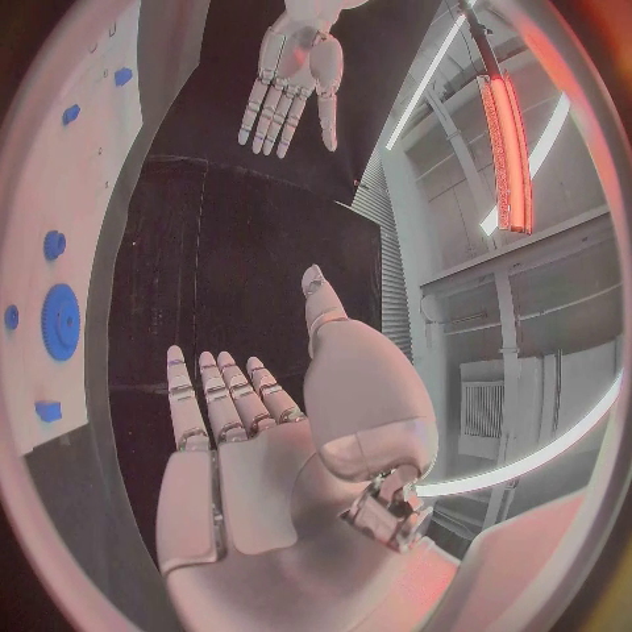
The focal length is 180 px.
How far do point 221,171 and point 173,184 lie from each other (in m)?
0.21

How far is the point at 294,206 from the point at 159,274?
63.2cm

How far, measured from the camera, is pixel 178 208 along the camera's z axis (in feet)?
1.82

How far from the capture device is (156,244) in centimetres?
51.6

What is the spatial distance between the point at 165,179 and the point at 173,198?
0.260 feet

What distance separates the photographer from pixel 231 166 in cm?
62.8

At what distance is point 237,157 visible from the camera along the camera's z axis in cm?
61.3

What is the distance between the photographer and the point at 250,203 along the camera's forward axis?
68.8 centimetres

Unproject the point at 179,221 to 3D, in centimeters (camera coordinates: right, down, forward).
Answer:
(-52.7, -30.3, 56.4)

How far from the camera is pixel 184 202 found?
22.35 inches

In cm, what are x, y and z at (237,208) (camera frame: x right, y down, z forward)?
(-30.9, -36.3, 66.5)

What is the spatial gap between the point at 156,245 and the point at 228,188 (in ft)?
1.16

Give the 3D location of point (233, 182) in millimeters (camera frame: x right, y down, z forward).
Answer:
(-332, -461, 646)

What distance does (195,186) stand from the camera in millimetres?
583

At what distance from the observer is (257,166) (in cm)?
66.5

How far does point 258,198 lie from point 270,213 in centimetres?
8.0

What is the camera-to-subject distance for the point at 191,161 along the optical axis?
55.3cm
